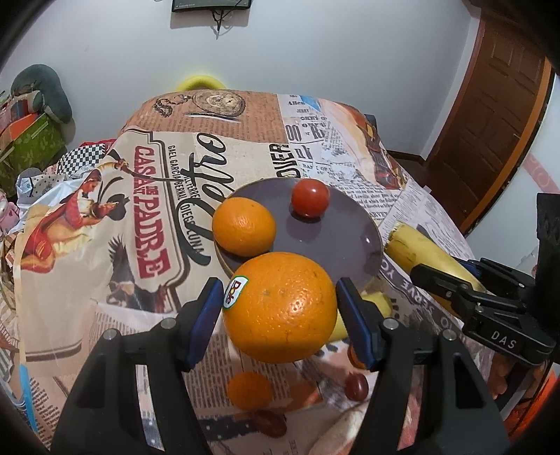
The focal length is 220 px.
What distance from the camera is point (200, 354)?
7.1 cm

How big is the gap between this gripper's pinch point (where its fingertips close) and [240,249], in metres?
0.07

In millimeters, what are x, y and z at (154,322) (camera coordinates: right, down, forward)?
(-116, 89, 159)

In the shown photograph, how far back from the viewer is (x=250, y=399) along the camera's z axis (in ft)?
0.38

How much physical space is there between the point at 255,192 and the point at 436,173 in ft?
7.10

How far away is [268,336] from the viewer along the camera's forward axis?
0.303 feet

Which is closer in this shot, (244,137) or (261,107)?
(244,137)

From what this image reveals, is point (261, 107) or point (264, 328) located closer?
point (264, 328)

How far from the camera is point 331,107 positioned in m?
0.50

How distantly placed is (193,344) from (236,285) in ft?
0.15

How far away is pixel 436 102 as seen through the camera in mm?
1349

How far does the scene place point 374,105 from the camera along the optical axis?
132.3 cm

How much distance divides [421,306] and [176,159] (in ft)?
1.40

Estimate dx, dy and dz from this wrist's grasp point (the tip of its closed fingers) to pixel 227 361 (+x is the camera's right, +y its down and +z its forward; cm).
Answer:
(-4.4, 7.8, 1.9)

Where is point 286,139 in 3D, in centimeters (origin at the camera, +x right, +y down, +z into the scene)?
(1.2, -18.1, 42.8)

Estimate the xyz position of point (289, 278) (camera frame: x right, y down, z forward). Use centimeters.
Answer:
(0.4, 2.6, 10.5)

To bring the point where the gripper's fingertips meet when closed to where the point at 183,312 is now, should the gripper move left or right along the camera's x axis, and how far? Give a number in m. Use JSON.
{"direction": "left", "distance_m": 0.042}

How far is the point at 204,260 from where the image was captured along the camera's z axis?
20.6 centimetres

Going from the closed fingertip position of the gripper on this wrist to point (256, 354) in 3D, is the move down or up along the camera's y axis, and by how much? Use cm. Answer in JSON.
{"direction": "down", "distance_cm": 3.1}

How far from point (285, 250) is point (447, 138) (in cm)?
217.9

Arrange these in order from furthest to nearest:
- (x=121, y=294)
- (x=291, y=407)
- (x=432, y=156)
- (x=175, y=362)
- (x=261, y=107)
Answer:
(x=432, y=156) → (x=261, y=107) → (x=121, y=294) → (x=291, y=407) → (x=175, y=362)

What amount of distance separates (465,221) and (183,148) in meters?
1.44

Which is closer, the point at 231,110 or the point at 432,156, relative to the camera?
the point at 231,110

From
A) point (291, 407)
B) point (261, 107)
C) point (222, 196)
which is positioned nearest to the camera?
point (291, 407)

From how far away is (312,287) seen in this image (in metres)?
0.10

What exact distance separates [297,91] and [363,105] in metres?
0.52

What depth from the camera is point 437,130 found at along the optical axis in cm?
154.5
